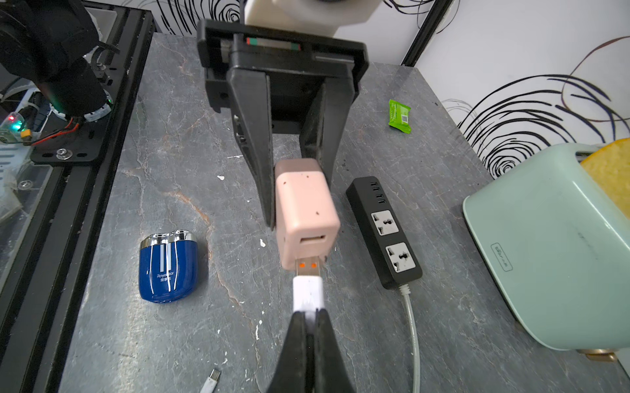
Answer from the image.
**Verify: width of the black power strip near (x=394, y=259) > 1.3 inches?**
Yes

